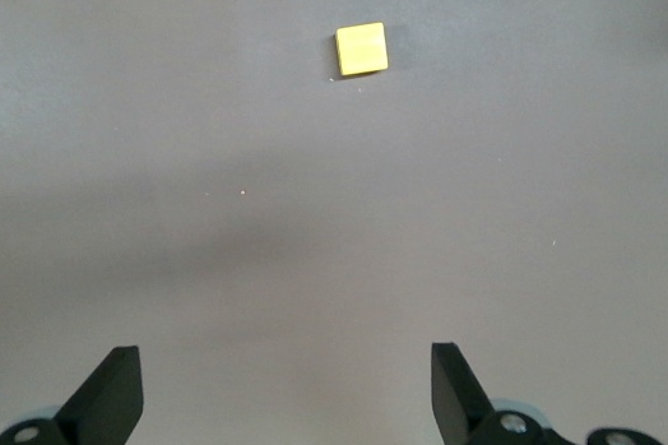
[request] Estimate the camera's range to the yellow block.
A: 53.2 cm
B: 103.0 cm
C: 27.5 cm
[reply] A
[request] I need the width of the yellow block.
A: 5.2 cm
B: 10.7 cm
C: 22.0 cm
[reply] A
